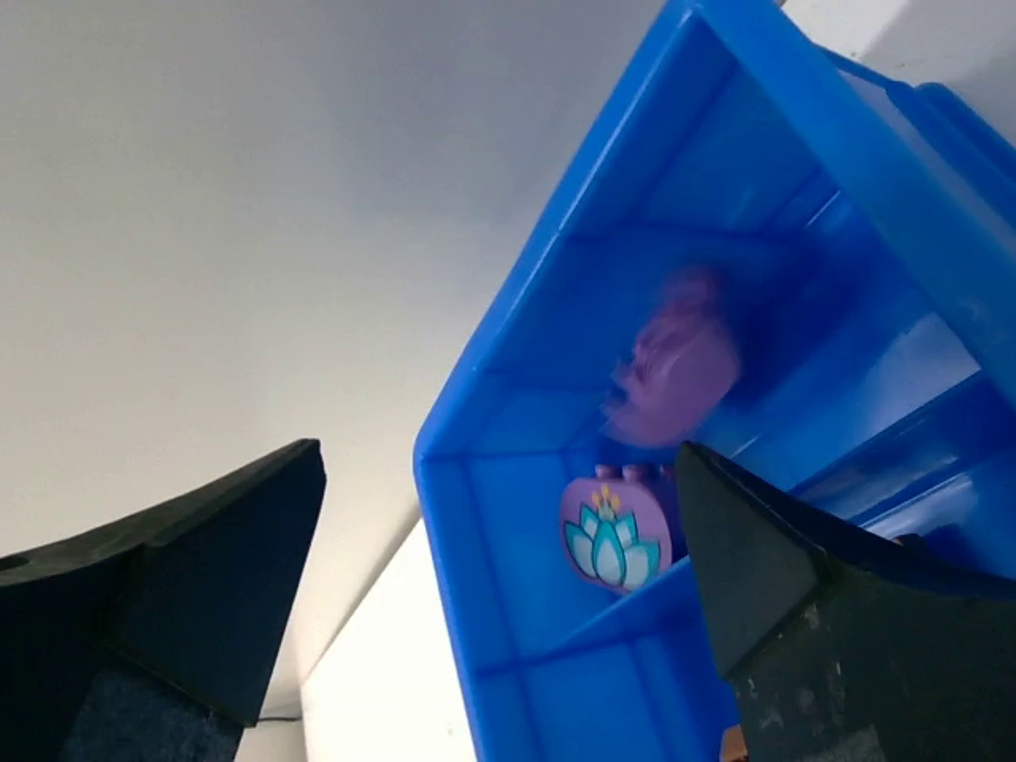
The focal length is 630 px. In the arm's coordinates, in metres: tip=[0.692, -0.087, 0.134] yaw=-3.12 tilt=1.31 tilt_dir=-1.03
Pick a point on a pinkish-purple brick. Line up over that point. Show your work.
Pinkish-purple brick: at (675, 365)
Going straight down, the gripper lands at: (783, 456)
Error right in the picture ≈ -0.010 m
Error up in the picture ≈ 0.027 m
Picture right, in the arm's axes = (cos(yaw), sin(yaw)) = (cos(-3.12), sin(-3.12)) = (-1.000, -0.022)
Picture up, in the arm's axes = (-sin(yaw), cos(yaw)) = (0.022, -1.000)
Move = error right × picture right + error up × picture up = -0.010 × (-1.000, -0.022) + 0.027 × (0.022, -1.000) = (0.011, -0.027) m
New position = tip + move = (0.692, -0.087) + (0.011, -0.027) = (0.703, -0.114) m
Length of the move = √(0.011² + (-0.027)²) = 0.029 m
Lined up to begin with (within 0.02 m)? 0.029 ≥ 0.02, so no
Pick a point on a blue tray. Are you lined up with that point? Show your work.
Blue tray: at (580, 254)
Going straight down, the gripper lands at: (783, 456)
Error right in the picture ≈ -0.005 m
Error up in the picture ≈ 0.055 m
Picture right, in the arm's axes = (cos(yaw), sin(yaw)) = (cos(-3.12), sin(-3.12)) = (-1.000, -0.022)
Picture up, in the arm's axes = (-sin(yaw), cos(yaw)) = (0.022, -1.000)
Move = error right × picture right + error up × picture up = -0.005 × (-1.000, -0.022) + 0.055 × (0.022, -1.000) = (0.006, -0.055) m
New position = tip + move = (0.692, -0.087) + (0.006, -0.055) = (0.698, -0.142) m
Length of the move = √(0.006² + (-0.055)²) = 0.055 m
Lined up (within 0.02 m)? 0.055 ≥ 0.02, so no
